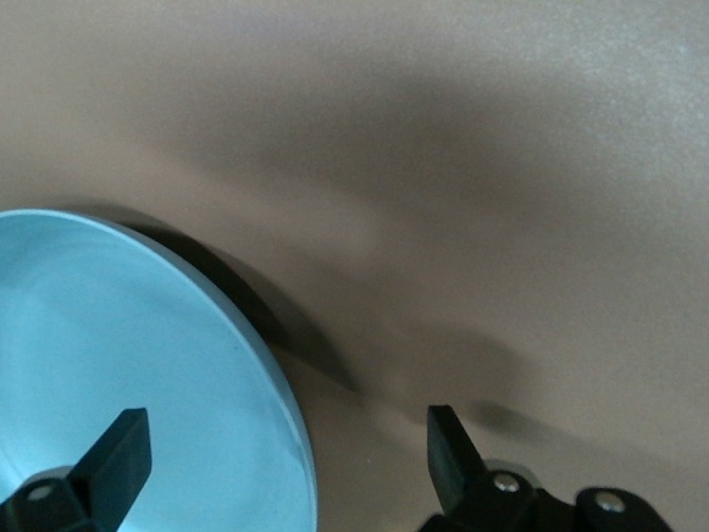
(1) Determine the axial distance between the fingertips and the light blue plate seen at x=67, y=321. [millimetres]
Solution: The approach depth from the fingertips to the light blue plate seen at x=67, y=321 is about 53 millimetres.
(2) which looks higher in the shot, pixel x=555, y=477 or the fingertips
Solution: The fingertips are higher in the shot.
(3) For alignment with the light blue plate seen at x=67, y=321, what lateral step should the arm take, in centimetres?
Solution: With respect to the gripper tips, the lateral displacement of the light blue plate seen at x=67, y=321 is 10.4 centimetres to the left.
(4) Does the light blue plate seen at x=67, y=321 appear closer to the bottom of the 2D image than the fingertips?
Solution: No.
